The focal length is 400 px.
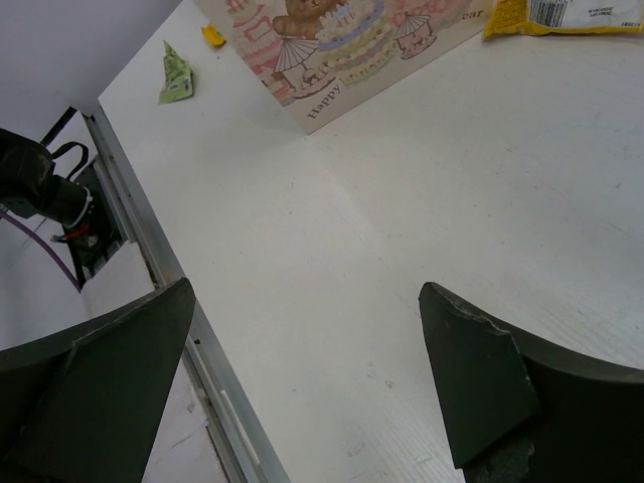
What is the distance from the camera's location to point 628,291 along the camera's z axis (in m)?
0.24

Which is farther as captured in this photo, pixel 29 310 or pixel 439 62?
pixel 29 310

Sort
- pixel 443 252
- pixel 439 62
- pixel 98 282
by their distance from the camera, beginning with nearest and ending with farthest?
pixel 443 252
pixel 439 62
pixel 98 282

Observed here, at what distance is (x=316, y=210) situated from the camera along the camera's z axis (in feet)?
1.25

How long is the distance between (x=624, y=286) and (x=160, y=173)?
52.7cm

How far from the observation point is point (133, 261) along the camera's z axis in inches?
19.63

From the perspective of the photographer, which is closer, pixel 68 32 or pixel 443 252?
pixel 443 252

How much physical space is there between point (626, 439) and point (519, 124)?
1.015 ft

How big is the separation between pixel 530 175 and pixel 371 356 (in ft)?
0.59

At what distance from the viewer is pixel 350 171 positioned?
379 millimetres

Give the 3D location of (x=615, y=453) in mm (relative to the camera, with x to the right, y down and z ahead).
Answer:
(42, 29, 56)

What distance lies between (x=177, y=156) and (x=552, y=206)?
18.01 inches

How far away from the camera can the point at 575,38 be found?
0.32 m

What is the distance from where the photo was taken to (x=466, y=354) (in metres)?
0.10

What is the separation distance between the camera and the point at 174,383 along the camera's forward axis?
38.2 centimetres

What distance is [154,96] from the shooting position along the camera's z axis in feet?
2.11

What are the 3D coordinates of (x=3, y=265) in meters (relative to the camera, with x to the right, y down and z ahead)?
(-0.570, 0.031, 0.697)
